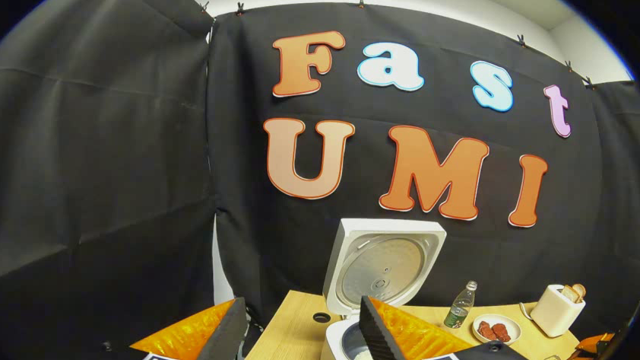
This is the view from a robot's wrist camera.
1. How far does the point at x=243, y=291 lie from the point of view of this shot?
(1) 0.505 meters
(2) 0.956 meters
2
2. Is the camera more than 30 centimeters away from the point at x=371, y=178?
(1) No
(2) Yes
2
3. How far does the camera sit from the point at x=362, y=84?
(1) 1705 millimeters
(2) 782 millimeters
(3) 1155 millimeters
2
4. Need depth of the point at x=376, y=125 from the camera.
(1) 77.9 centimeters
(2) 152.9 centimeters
1
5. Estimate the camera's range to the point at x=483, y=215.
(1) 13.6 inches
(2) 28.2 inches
2
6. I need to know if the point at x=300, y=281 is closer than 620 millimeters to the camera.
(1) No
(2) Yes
1
